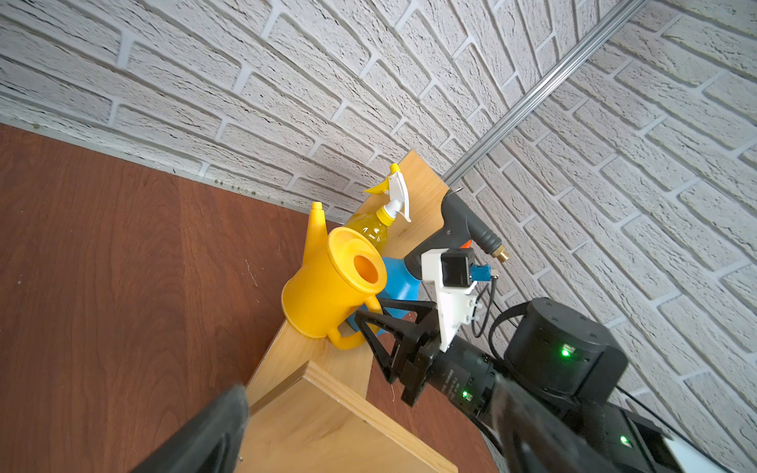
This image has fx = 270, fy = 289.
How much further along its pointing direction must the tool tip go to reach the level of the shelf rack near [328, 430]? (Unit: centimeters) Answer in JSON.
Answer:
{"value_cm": 4.9}
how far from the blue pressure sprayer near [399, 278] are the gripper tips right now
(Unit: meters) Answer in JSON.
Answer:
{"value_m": 0.295}
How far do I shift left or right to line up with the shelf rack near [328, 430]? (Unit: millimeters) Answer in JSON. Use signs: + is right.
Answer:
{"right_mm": -31}
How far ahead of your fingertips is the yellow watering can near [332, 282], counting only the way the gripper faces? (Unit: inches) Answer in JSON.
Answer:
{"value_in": 7.7}
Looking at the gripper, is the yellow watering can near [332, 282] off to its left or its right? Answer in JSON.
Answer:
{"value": "left"}
